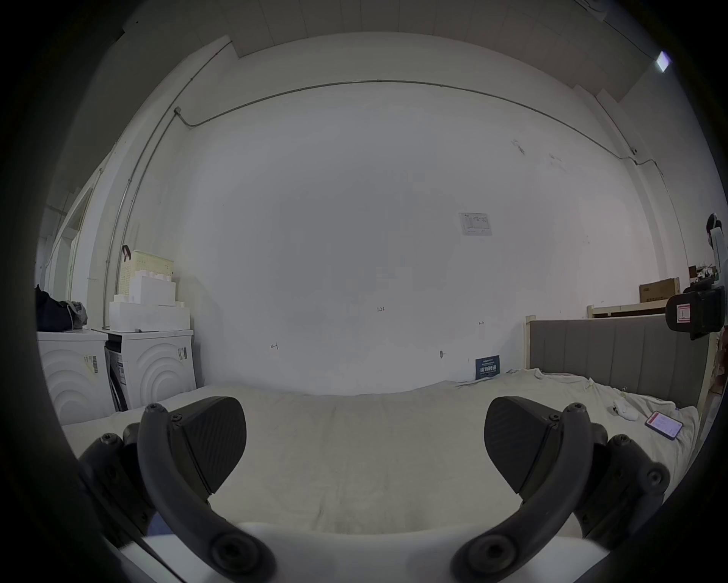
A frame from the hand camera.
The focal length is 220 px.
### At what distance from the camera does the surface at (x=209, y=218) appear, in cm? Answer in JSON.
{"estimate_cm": 133}

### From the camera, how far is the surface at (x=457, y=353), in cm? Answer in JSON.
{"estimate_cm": 117}

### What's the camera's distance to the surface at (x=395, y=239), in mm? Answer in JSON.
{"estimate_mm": 1254}

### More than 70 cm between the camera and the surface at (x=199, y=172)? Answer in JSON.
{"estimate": true}

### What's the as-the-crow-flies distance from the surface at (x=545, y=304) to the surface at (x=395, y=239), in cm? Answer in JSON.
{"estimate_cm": 118}

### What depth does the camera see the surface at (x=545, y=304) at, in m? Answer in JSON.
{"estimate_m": 1.18}

